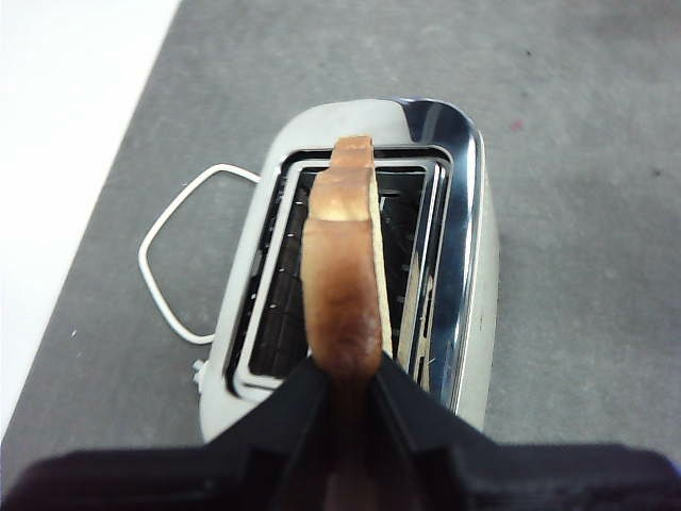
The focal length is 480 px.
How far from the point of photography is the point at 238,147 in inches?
24.05

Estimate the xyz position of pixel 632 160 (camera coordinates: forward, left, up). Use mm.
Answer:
(438, -256, 87)

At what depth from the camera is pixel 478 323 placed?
0.977 feet

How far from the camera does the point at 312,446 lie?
0.303ft

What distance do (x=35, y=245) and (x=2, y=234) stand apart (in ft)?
0.136

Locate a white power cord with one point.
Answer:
(145,253)

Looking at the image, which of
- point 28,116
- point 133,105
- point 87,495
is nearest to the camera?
point 87,495

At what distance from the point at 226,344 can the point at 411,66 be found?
0.407m

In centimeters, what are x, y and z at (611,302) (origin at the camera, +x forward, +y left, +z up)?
(40.3, -21.8, -3.9)

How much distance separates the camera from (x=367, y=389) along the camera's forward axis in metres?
0.105

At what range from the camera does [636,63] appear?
46.9 centimetres

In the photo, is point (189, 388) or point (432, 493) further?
point (189, 388)

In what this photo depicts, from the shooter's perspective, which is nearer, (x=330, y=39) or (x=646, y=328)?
(x=646, y=328)

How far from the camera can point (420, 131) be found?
30.7cm

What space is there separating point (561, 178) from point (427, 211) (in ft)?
0.757

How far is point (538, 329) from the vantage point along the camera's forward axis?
414 millimetres

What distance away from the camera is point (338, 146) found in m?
0.156

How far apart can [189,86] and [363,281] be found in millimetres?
672
